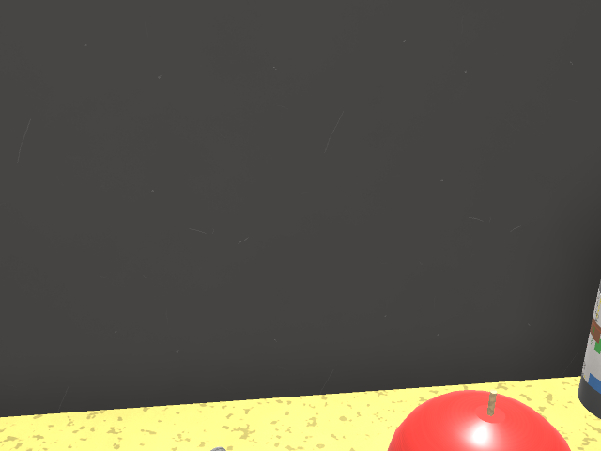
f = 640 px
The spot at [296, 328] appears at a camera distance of 35.2 cm.
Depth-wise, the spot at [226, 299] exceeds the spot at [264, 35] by 4.6 cm.
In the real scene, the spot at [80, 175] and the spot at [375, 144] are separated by 14.5 cm, point to point.
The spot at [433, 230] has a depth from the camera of 34.3 cm.
